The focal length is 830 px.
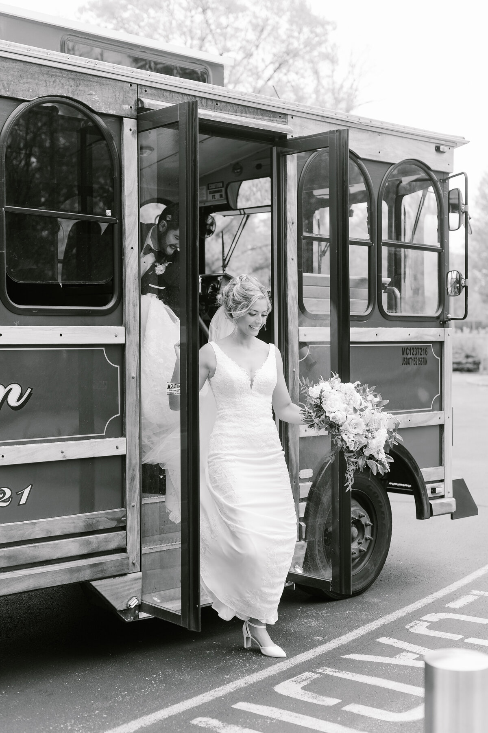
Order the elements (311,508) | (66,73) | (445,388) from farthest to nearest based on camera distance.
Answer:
1. (445,388)
2. (311,508)
3. (66,73)

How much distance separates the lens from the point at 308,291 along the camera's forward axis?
487 centimetres

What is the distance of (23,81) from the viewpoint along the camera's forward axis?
3.69 meters

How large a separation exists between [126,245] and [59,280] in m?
0.40

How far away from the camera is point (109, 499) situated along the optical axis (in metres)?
4.03

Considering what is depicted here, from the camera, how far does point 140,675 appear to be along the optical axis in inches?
157

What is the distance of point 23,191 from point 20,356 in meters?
0.73

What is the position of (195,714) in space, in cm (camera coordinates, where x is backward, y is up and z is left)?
(-356, -148, 21)

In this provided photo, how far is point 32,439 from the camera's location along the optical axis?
12.4 feet

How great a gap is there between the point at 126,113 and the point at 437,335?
276 centimetres

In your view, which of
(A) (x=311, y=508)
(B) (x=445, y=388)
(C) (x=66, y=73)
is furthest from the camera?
(B) (x=445, y=388)

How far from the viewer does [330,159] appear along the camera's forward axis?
4586mm

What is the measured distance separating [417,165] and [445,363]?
54.1 inches

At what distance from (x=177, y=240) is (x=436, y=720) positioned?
2.48 m

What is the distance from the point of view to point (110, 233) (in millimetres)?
3994

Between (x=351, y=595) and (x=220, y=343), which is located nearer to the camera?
(x=220, y=343)

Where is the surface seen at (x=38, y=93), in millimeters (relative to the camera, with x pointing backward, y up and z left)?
(-3736, 1227, 923)

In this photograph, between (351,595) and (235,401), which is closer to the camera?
(235,401)

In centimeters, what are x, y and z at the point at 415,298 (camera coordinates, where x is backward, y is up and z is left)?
(-560, 46, -115)

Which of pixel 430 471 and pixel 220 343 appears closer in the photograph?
pixel 220 343

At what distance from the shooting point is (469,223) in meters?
5.70

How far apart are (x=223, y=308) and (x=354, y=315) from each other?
39.5 inches

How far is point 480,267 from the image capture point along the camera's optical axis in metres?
44.8
